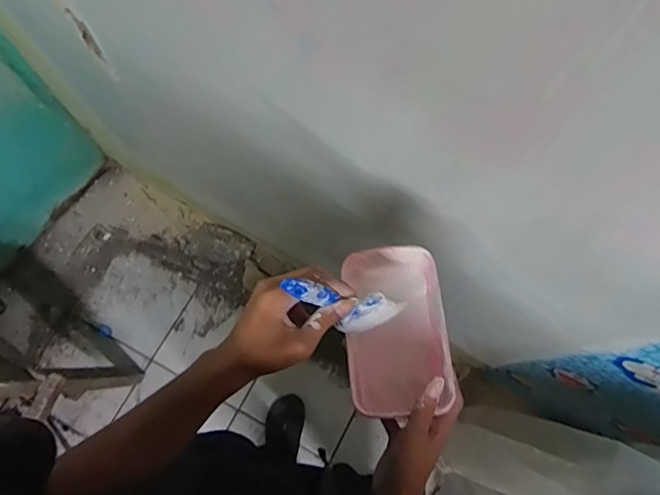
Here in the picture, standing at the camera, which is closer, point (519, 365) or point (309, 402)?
point (519, 365)

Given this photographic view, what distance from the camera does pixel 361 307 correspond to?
1.673 ft

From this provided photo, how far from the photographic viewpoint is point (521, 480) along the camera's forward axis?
880 mm

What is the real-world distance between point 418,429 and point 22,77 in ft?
4.09

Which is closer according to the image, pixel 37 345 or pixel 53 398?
pixel 53 398

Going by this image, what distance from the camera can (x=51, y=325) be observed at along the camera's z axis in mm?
1549

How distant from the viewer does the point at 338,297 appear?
0.47m

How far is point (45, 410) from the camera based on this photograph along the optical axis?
1.09 m

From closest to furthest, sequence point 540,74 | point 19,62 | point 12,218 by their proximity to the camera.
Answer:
point 540,74
point 19,62
point 12,218

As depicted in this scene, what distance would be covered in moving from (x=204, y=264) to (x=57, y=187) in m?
0.50

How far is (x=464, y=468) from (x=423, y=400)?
647 mm

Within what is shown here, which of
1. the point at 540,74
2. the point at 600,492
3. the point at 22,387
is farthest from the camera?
the point at 22,387

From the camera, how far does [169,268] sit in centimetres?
162.1

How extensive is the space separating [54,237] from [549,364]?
1.50 m

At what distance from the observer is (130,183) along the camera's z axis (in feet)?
5.59

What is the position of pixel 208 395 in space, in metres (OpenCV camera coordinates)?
(-0.114, 0.140, 0.478)

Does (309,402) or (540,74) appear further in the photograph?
(309,402)

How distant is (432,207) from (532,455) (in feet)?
1.69

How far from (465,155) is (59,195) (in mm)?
1442

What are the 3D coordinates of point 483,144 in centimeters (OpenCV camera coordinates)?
(15.7, -10.6, 51.7)

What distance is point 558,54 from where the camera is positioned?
0.39 meters

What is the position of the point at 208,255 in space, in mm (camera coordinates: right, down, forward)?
(-388, 24, 1620)

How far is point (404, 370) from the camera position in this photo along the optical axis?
604mm
